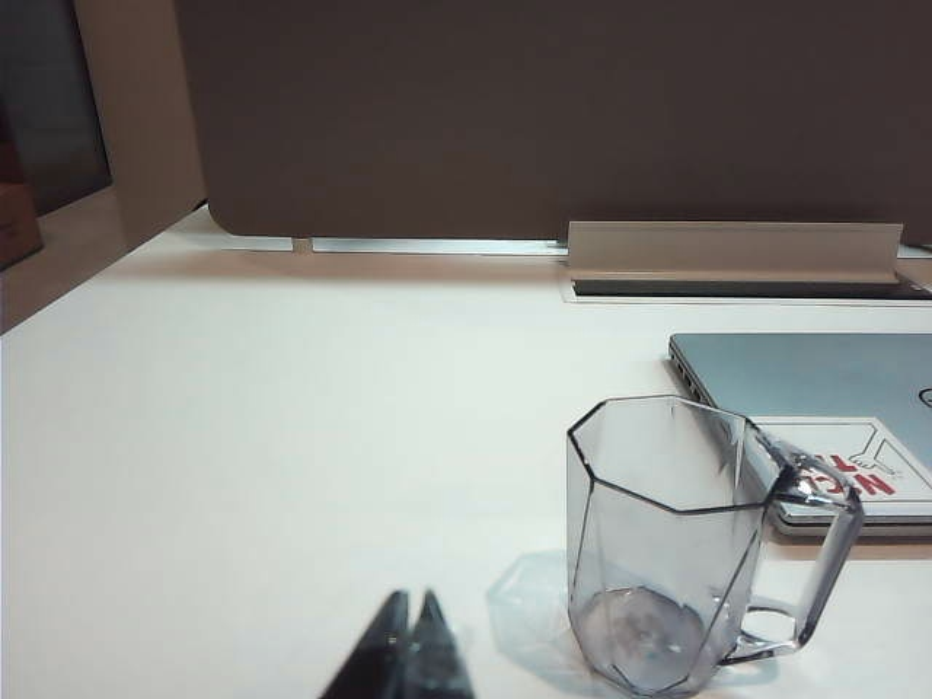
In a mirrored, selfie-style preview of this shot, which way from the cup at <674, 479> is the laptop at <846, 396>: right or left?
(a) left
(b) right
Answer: a
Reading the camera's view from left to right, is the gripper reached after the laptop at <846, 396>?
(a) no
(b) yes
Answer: a
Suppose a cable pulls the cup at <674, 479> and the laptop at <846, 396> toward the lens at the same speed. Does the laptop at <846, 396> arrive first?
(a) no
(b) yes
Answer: a
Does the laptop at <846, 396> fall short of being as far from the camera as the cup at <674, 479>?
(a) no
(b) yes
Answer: a
